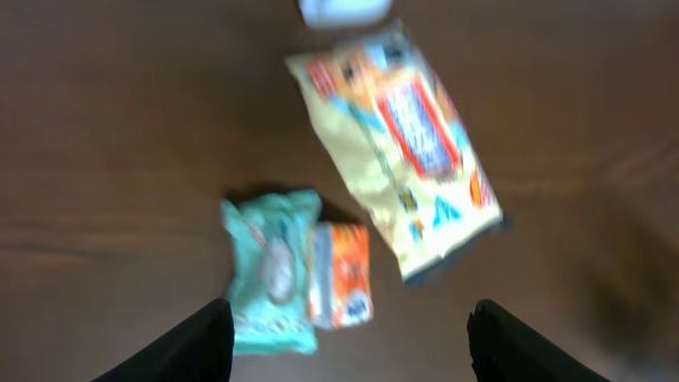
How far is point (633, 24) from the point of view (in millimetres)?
477

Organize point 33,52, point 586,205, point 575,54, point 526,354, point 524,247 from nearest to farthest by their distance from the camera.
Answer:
point 526,354
point 33,52
point 524,247
point 586,205
point 575,54

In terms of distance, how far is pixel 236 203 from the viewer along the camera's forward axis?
30.1 cm

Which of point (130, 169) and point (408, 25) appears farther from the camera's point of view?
point (408, 25)

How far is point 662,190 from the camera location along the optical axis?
429mm

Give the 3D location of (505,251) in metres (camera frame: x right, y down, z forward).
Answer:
(0.165, 0.060, 0.357)

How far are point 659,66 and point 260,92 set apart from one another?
1.728 ft

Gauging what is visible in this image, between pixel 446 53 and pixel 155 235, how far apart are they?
1.083ft

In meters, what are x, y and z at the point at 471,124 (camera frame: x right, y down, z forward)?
(0.138, -0.070, 0.377)

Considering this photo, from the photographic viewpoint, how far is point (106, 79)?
0.293 meters

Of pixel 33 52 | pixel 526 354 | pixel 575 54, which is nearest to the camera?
pixel 526 354

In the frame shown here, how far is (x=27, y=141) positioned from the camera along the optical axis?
0.272m

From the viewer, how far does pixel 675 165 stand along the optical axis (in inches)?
17.48

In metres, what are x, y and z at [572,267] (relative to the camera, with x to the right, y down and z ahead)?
(0.245, 0.081, 0.374)

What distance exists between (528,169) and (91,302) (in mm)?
413

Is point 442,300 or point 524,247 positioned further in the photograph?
point 524,247

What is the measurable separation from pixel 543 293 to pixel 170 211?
35.5cm

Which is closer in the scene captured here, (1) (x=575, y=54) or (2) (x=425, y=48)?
(2) (x=425, y=48)

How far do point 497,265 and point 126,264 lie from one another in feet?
1.060

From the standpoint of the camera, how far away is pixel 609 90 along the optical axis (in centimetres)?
44.1

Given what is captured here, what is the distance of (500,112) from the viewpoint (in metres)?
0.389

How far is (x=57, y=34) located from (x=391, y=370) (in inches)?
15.10

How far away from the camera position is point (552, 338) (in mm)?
351
